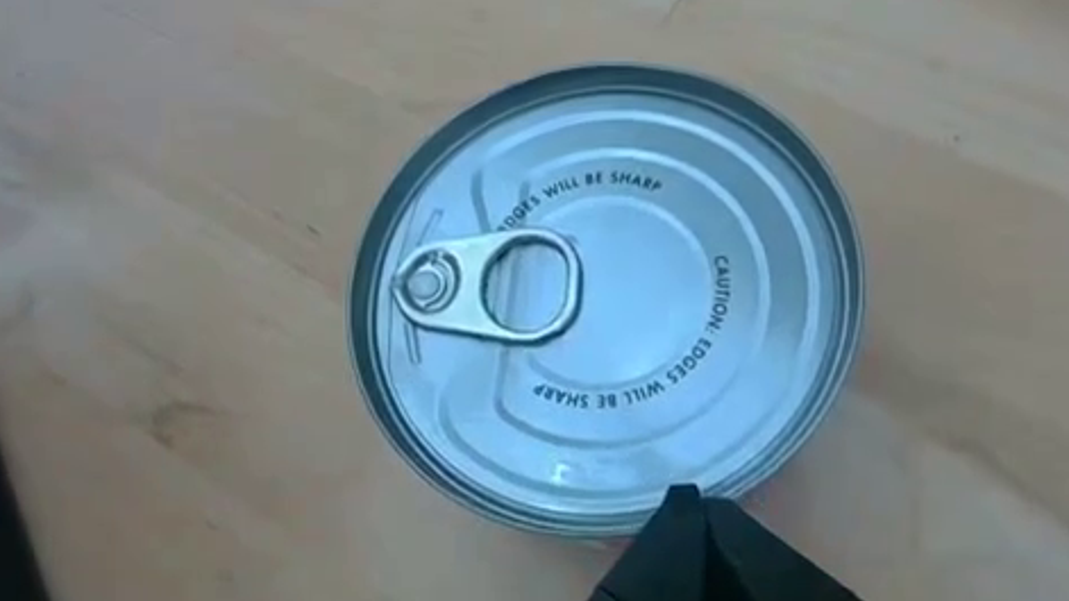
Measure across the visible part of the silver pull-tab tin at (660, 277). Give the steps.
True size ≈ 8.5 cm
Opposite edges: (358, 381), (848, 214)
Size in the image = sqrt((848 - 358)^2 + (381 - 214)^2) = 518 px
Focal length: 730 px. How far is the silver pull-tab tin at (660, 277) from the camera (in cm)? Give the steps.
Depth = focal length * true size / size in the image = 730 * 8.5 / 518 = 12.0 cm
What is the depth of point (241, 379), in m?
0.15
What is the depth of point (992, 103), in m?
0.16
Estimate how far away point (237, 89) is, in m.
0.17
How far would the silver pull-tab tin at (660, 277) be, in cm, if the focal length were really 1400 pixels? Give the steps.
Depth = focal length * true size / size in the image = 1400 * 8.5 / 518 = 23.0 cm
